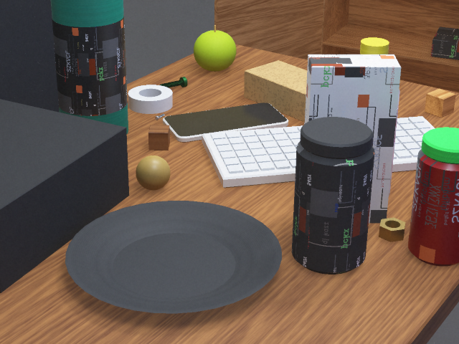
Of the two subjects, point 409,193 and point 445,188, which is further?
point 409,193

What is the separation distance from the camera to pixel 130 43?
403.7 cm

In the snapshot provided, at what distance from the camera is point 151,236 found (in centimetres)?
96.5

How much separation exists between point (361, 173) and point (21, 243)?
330 mm

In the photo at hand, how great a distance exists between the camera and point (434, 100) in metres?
1.266

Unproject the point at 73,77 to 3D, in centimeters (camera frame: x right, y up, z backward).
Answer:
(-19.2, 11.6, -113.9)

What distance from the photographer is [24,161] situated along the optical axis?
3.066ft

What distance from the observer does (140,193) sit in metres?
1.060

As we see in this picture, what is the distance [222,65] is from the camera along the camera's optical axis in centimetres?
140.0

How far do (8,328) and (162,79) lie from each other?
638 mm

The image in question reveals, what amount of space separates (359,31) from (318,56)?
1.847 meters

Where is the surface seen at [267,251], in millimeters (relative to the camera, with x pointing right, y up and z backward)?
(37, -79, -918)

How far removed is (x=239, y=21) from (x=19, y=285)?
1.606m

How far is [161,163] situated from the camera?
3.442 feet

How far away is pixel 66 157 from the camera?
0.944m

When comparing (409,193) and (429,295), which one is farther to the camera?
(409,193)

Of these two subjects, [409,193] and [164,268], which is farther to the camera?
[409,193]
